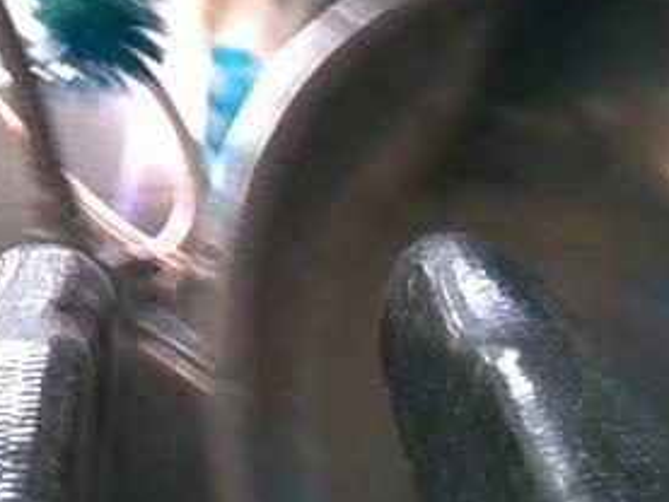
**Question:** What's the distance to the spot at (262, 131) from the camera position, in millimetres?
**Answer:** approx. 140mm

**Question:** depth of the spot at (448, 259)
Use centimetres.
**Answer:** approx. 9.6cm

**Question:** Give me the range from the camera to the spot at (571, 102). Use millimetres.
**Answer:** approx. 199mm

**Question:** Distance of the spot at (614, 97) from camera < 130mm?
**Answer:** no

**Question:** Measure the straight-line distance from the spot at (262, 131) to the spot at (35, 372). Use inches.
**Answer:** approx. 3.0in

